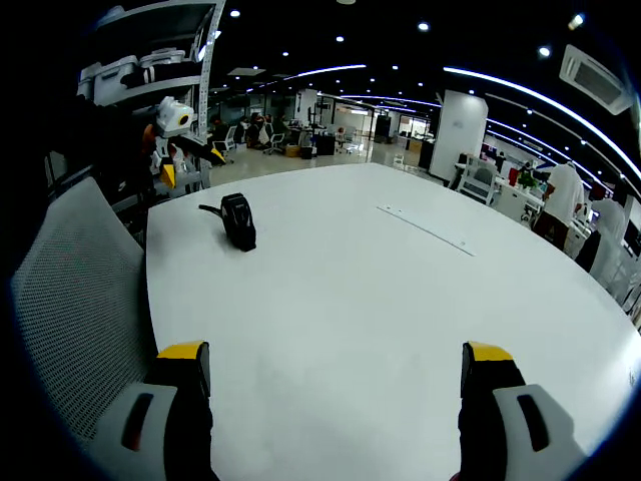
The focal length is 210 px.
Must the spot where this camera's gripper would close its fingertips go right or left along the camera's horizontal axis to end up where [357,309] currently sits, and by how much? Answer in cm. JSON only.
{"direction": "right", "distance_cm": 3.5}

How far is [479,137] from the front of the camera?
3723mm

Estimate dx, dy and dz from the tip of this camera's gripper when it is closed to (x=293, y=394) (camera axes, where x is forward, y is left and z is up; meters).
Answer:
(0.049, 0.039, -0.087)

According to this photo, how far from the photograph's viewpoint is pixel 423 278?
347 mm

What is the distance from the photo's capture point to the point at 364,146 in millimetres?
5258

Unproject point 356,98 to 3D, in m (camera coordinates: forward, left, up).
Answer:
(5.321, -0.844, 4.514)

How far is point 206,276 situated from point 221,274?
2.6 cm

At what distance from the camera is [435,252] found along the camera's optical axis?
16.62 inches

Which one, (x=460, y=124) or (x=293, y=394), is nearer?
(x=293, y=394)

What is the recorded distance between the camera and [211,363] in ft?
0.609

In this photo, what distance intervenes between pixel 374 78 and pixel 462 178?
4.362 m

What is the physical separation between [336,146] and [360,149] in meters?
0.655

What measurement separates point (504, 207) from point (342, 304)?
10.212 feet

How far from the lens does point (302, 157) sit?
4.340 metres

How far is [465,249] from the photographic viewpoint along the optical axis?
446 millimetres

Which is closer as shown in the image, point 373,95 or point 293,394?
point 293,394

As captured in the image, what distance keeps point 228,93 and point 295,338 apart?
23.838 ft

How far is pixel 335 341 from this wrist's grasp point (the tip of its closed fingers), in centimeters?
12.1

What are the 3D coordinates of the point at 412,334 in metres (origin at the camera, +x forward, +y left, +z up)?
(0.248, -0.110, -0.115)

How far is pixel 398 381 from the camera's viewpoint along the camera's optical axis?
0.631 ft

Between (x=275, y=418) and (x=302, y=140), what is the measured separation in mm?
4962

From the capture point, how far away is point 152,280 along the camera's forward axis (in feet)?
0.879

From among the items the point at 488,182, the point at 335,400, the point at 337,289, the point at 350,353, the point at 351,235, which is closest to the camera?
the point at 335,400

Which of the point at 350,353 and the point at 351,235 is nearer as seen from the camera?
the point at 350,353

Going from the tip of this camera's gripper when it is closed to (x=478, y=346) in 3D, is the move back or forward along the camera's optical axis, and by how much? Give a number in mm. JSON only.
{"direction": "back", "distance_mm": 40}

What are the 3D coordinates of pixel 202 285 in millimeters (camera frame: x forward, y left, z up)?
(282, 193, -59)

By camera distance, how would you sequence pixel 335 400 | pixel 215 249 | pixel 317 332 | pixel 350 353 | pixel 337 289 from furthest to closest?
pixel 215 249 → pixel 337 289 → pixel 317 332 → pixel 350 353 → pixel 335 400
